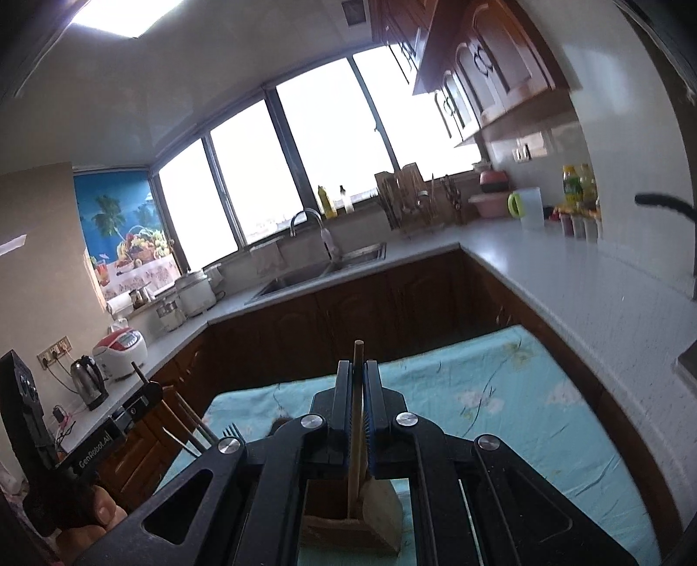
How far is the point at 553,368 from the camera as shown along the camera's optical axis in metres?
0.327

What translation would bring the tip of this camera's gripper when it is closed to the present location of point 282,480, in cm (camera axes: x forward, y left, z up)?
(-7.7, 1.8, -0.8)

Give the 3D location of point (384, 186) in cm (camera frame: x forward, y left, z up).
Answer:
(137.8, -17.2, 60.7)

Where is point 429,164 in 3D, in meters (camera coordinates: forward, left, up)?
(1.573, -0.505, 0.881)

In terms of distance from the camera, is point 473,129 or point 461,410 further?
point 473,129

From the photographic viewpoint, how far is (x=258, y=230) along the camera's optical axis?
6.100ft

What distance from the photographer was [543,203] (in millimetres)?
964

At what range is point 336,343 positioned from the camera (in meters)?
1.309

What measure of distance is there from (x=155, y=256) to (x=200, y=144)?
0.984m

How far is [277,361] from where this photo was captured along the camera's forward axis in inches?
54.58

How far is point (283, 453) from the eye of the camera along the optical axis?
6.1 cm

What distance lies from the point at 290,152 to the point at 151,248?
4.344ft

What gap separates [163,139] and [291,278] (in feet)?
5.491

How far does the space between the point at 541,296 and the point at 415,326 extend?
802 millimetres

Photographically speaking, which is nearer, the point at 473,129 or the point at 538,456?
the point at 538,456

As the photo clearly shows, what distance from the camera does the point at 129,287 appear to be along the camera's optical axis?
138.7 cm

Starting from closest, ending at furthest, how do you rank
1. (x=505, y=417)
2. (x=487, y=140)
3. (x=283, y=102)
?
(x=505, y=417), (x=487, y=140), (x=283, y=102)

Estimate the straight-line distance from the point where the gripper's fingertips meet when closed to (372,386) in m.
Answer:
0.035

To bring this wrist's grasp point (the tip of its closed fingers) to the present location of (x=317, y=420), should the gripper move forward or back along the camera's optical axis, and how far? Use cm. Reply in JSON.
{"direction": "back", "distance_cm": 5.4}

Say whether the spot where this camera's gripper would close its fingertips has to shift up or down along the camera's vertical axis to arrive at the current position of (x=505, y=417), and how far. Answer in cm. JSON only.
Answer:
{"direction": "down", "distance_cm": 12.7}

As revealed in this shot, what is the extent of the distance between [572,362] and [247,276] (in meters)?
1.848

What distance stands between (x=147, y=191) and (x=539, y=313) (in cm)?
265.0

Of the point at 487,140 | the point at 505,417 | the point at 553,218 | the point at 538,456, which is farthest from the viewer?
the point at 487,140

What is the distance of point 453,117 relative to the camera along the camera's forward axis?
1.131 m

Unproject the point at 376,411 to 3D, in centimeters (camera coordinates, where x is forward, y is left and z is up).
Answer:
(8.1, -0.7, -3.7)

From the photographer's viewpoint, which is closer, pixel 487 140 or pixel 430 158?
pixel 487 140

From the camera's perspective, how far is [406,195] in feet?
4.519
